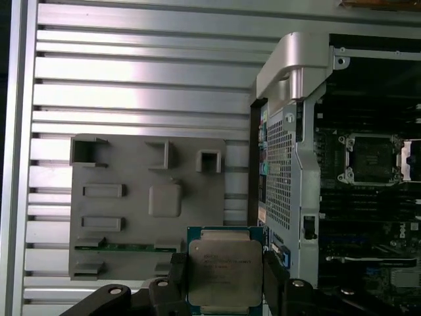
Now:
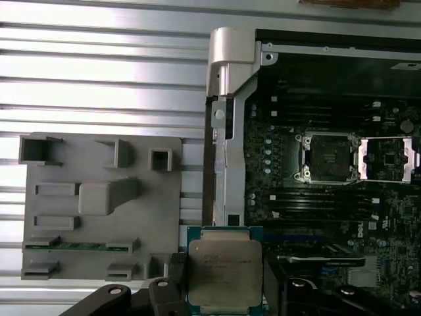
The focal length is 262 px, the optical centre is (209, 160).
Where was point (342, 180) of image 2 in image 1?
[385, 182]
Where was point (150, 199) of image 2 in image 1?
[195, 200]
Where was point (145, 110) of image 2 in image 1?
[189, 112]
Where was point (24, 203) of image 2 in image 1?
[69, 204]
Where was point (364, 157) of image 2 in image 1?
[407, 158]
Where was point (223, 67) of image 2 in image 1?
[295, 71]
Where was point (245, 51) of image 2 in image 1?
[320, 56]
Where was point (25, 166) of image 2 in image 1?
[70, 167]
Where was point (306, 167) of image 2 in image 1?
[350, 169]
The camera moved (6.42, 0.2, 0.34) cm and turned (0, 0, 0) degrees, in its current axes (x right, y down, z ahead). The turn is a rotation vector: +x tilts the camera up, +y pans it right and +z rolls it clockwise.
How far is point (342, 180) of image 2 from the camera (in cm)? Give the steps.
Same point in image 1: (385, 182)
Lens distortion: small
With the camera's turn undone = (385, 182) rotated by (0, 0, 0) degrees = (385, 182)
Parallax in x = 385 − 342 = 43 px
Pixels from centre = 385 − 209 = 176 px
Depth = (focal length × move right − pixels from centre × move ahead) / parallax = (262 × 6.42 − 176 × 0.34) / 43 = (1682.04 − 59.84) / 43 = 1622.2 / 43 = 37.7 cm
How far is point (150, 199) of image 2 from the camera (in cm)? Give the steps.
Same point in image 1: (195, 200)
Lens distortion: small
With the camera's turn undone = (195, 200) rotated by (0, 0, 0) degrees = (195, 200)
Parallax in x = 195 − 150 = 45 px
Pixels from centre = 195 − 209 = -14 px
Depth = (focal length × move right − pixels from centre × move ahead) / parallax = (262 × 6.42 − (-14) × 0.34) / 45 = (1682.04 − (-4.76)) / 45 = 1686.8 / 45 = 37.5 cm
